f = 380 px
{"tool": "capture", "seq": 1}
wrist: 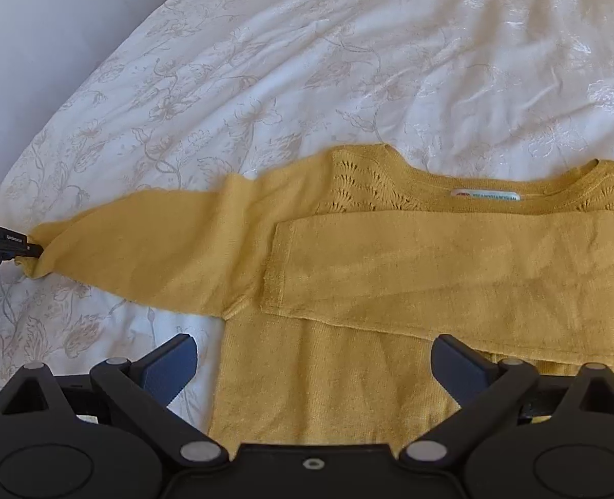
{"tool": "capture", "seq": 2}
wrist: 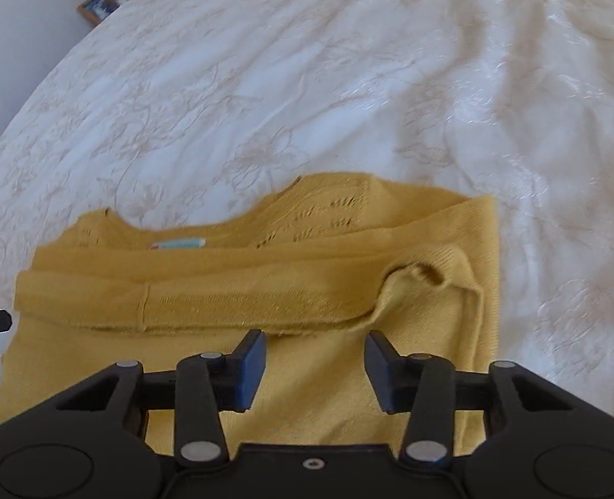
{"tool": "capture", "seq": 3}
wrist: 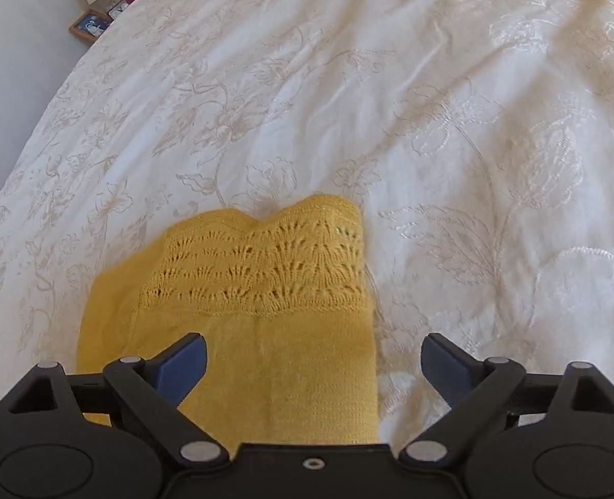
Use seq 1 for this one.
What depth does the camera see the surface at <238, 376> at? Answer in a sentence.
Along the camera's viewing axis, the surface at <238, 376> is 28.2 centimetres out.
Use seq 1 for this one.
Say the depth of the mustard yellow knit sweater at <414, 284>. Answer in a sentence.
Measured from the camera, the mustard yellow knit sweater at <414, 284> is 26.7 centimetres away.
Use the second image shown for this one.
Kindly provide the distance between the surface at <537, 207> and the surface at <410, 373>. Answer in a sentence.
Measured in 3D, the distance from the surface at <537, 207> to the surface at <410, 373> is 16.4 centimetres.
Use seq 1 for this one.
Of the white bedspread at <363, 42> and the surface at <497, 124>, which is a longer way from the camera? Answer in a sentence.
Between the white bedspread at <363, 42> and the surface at <497, 124>, the one lying at greater depth is the white bedspread at <363, 42>.
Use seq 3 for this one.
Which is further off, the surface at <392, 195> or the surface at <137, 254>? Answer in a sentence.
Comparing the surface at <137, 254> and the surface at <392, 195>, the more distant object is the surface at <137, 254>.
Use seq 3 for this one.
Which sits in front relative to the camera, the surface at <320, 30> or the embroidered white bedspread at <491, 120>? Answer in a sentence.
Comparing the surface at <320, 30> with the embroidered white bedspread at <491, 120>, the nearer to the camera is the embroidered white bedspread at <491, 120>.
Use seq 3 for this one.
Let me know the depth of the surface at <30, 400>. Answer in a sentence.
The surface at <30, 400> sits 6.9 centimetres from the camera.
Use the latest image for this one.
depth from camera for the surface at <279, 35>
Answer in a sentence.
Seen from the camera, the surface at <279, 35> lies at a depth of 38.0 centimetres.
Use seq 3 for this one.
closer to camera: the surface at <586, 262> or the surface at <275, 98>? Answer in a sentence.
When the surface at <586, 262> and the surface at <275, 98> are compared by distance to the camera, the closer is the surface at <586, 262>.
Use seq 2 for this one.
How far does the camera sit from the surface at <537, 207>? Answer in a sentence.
Seen from the camera, the surface at <537, 207> lies at a depth of 20.0 centimetres.
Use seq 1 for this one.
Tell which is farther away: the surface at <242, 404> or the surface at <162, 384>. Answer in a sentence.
Comparing the surface at <162, 384> and the surface at <242, 404>, the more distant object is the surface at <242, 404>.
